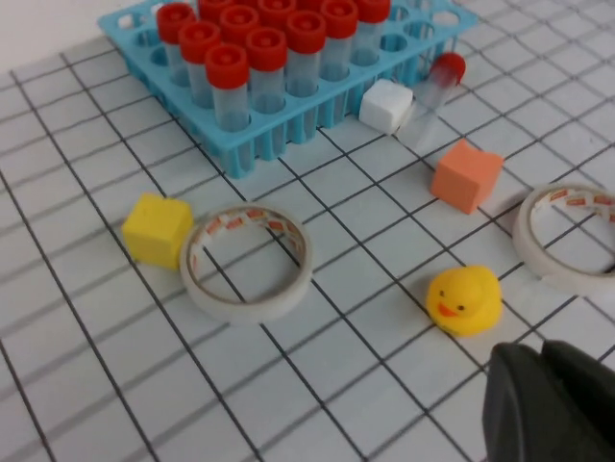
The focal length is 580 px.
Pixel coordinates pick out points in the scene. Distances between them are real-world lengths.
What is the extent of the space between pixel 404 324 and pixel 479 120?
0.243 m

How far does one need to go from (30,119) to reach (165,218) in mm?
213

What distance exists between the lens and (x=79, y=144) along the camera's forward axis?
1.674 ft

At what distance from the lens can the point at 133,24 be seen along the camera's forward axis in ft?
1.776

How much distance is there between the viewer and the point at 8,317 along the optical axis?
398 mm

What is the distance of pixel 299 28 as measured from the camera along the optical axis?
43.9 cm

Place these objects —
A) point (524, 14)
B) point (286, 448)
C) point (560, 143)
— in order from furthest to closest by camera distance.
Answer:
point (524, 14)
point (560, 143)
point (286, 448)

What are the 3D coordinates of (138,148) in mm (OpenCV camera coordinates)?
(-149, -76, 509)

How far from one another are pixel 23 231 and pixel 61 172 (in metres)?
0.065

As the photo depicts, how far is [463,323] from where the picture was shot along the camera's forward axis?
38.4cm

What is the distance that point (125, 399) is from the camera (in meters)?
0.363

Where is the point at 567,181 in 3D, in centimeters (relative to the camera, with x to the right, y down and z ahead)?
(21.9, -4.7, 50.3)

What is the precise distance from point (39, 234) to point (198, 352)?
0.534 feet

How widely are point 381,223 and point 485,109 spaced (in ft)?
0.611

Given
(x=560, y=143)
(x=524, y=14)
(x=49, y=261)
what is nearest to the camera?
(x=49, y=261)

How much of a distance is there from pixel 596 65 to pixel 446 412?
438 mm

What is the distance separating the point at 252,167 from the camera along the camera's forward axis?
1.596ft

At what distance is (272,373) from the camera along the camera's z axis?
14.85 inches

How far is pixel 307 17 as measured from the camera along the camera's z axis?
1.438ft

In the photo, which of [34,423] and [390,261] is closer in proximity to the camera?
[34,423]

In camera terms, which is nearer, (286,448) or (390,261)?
(286,448)

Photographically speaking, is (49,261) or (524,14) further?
(524,14)

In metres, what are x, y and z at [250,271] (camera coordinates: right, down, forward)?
(-0.044, 0.026, 0.427)
